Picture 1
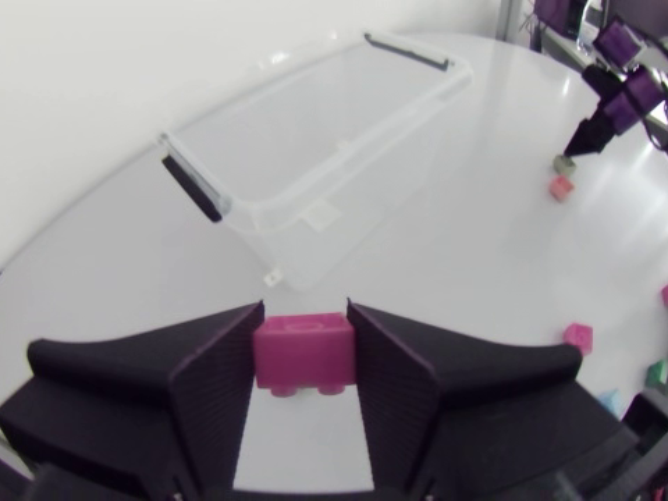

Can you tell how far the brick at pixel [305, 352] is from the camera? 92 millimetres
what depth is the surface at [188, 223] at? 395 millimetres
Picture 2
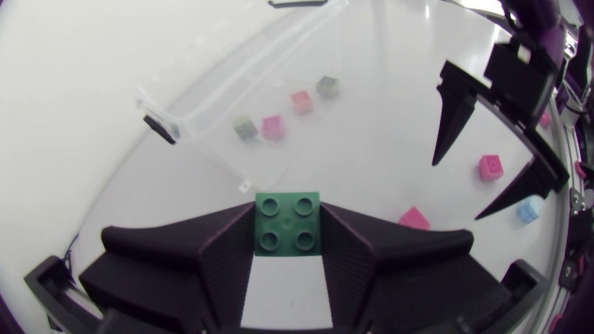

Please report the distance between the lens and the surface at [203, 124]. 139 millimetres
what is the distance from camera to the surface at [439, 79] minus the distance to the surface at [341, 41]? -135 millimetres
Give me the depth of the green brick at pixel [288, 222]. 99 millimetres
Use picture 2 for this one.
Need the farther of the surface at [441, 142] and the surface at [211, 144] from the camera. The surface at [211, 144]
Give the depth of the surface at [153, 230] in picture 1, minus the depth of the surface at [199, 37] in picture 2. -74 millimetres
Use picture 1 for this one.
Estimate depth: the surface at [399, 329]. 72 millimetres
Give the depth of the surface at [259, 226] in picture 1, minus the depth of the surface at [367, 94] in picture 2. -167 millimetres
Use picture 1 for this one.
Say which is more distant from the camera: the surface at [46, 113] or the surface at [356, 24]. The surface at [356, 24]
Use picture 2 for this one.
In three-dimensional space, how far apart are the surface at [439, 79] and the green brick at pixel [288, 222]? 410 millimetres
